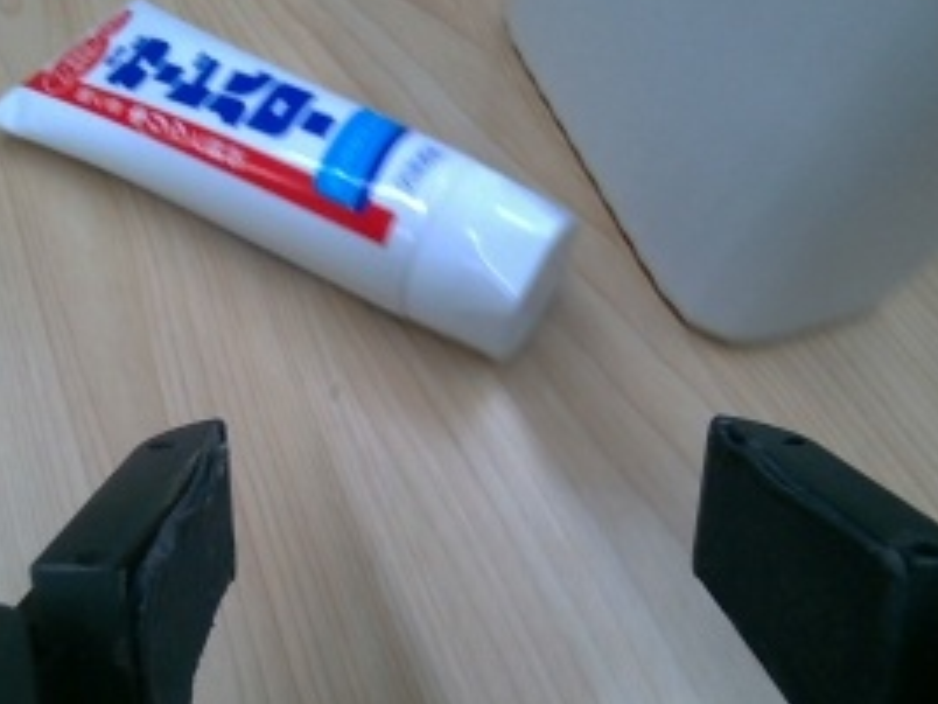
In the real world, how wide is the white toothpaste tube? approximately 0.039 m
